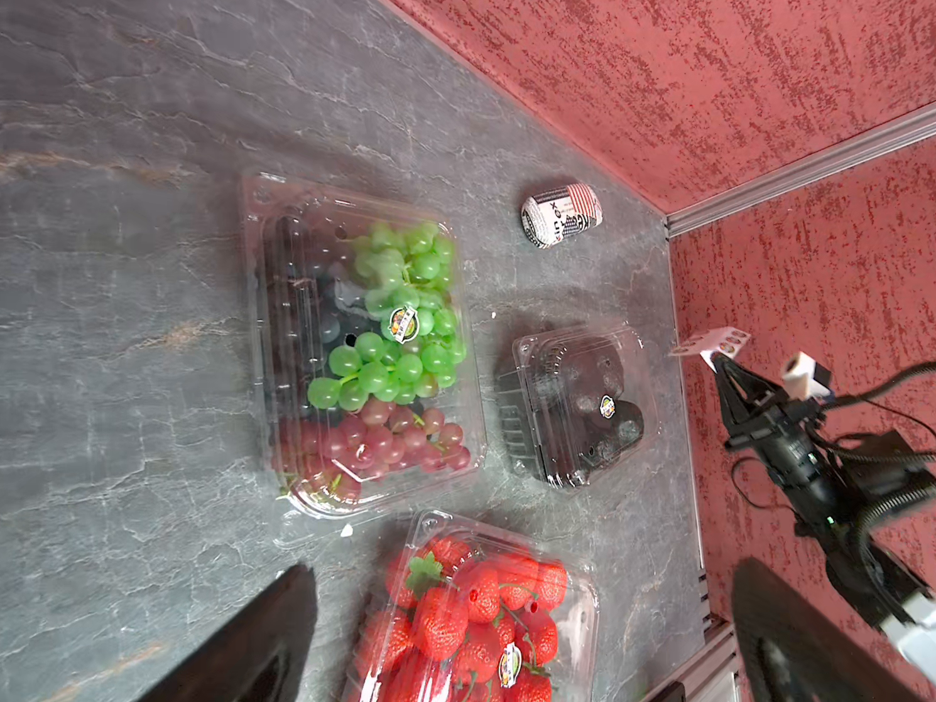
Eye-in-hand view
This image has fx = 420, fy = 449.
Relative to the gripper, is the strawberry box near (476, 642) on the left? Yes
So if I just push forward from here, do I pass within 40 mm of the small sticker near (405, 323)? No
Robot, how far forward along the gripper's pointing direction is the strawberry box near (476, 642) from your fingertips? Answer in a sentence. The axial distance from the jaws to the strawberry box near (476, 642) is 122 mm.
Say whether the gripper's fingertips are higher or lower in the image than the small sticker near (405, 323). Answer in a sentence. In the image, the gripper's fingertips appear lower than the small sticker near (405, 323).
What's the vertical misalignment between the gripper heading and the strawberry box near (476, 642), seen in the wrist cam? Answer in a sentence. In tool coordinates, the vertical delta from the gripper's pointing axis to the strawberry box near (476, 642) is 236 mm down.
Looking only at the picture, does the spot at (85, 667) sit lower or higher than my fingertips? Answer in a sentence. The spot at (85, 667) is lower in the picture.
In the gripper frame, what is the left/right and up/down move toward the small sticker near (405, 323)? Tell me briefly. Move the gripper 79 mm left and 29 mm down.
